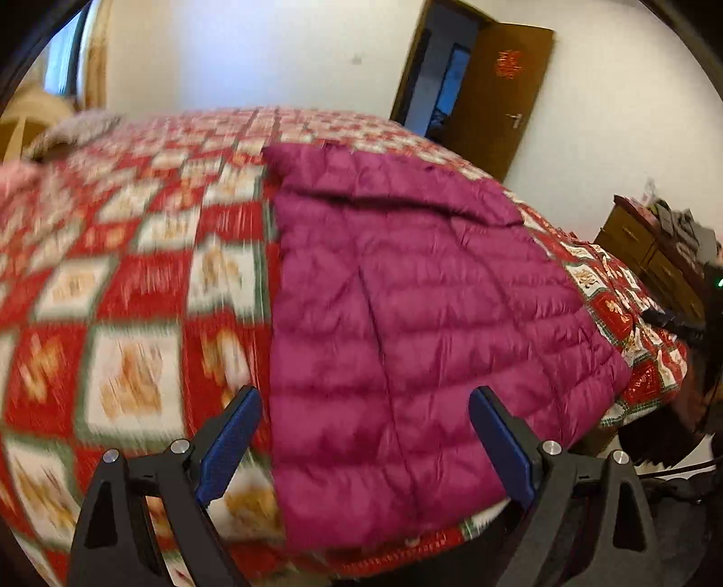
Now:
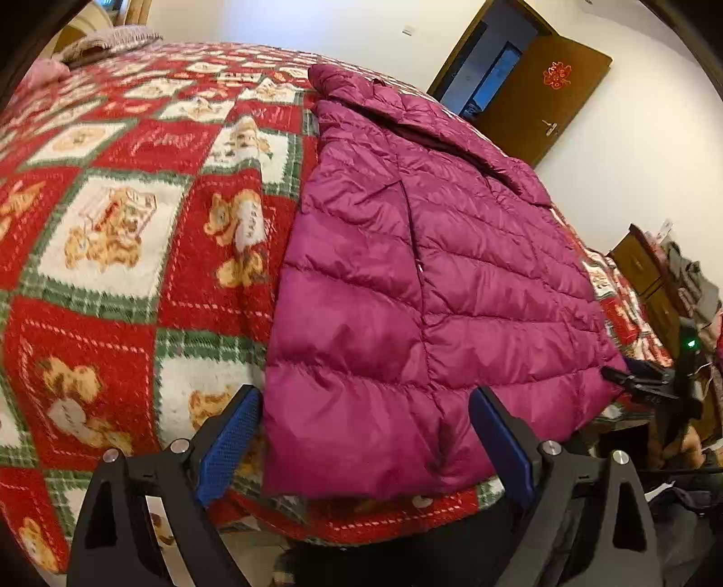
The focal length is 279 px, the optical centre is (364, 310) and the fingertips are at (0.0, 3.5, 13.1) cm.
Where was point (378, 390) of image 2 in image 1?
[358, 474]
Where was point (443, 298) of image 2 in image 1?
[405, 382]
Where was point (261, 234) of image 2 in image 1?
[245, 370]
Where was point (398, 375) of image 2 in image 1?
[373, 459]
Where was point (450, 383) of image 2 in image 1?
[419, 452]
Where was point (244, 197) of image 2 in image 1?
[224, 337]
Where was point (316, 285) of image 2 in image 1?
[296, 405]
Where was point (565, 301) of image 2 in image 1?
[542, 329]
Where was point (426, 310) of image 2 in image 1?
[393, 395]
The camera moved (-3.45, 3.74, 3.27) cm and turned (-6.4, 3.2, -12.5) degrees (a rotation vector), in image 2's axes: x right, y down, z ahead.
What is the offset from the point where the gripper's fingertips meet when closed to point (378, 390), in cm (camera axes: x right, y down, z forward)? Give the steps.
Match in image 1: (358, 474)
Lens distortion: too large to triangulate
Depth by eye ≈ 10.9 cm
Right of the camera = (x - centre x) · depth / focal length = (378 - 364) · 10.9 / 279 = 0.5 cm
Down from the camera = (y - centre y) · depth / focal length = (390 - 310) · 10.9 / 279 = 3.1 cm
Offset = (right, down, depth) - fingertips = (0.5, 3.1, 10.9) - (0.0, 3.5, 13.1) = (0.5, -0.4, -2.2) cm
Is that point where the fingertips would close? yes
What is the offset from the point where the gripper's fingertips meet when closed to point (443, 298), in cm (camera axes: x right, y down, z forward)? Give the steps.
Match in image 1: (405, 382)
Lens distortion: small
Without the rotation = (405, 382) rotated by (6.4, -3.2, 12.5) degrees = (376, 355)
Disparity in x = 376 - 443 = -67 px
Pixels from centre = 376 - 364 = 12 px
Depth = (focal length · move right - pixels from centre · move ahead) / disparity = (279 · (-3.45) - 12 · 3.27) / (-67) = (-962.55 - 39.24) / (-67) = -1001.79 / (-67) = 15.0 cm
Right of the camera = (x - centre x) · depth / focal length = (443 - 364) · 15.0 / 279 = 4.2 cm
Down from the camera = (y - centre y) · depth / focal length = (298 - 310) · 15.0 / 279 = -0.6 cm
Offset = (right, down, depth) - fingertips = (4.2, -0.6, 15.0) - (0.0, 3.5, 13.1) = (4.2, -4.1, 1.9) cm
Is that point where the fingertips would close? no
